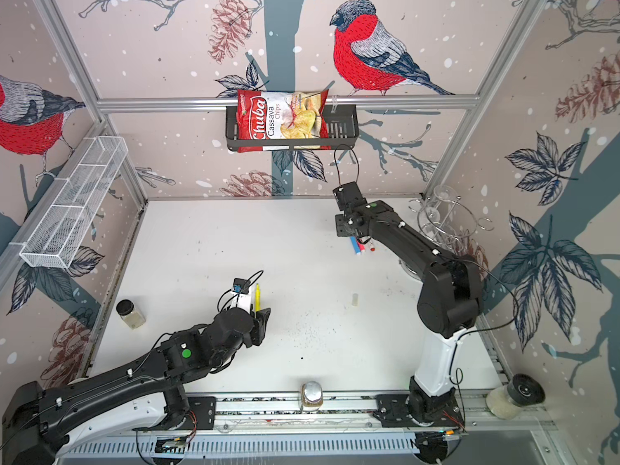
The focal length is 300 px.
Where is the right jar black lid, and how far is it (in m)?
(523, 389), 0.677 m
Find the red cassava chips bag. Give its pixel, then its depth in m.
(266, 120), 0.898 m
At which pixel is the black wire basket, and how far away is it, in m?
(344, 125), 0.963 m
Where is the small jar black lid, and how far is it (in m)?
(124, 307), 0.831 m
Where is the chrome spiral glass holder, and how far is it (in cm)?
(444, 219), 116.2 cm
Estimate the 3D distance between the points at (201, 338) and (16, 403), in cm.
27.9
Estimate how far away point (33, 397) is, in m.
0.44
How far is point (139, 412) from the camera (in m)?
0.58
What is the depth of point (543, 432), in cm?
72.3
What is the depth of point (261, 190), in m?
1.26
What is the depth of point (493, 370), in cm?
81.7
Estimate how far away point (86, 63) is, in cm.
86.4
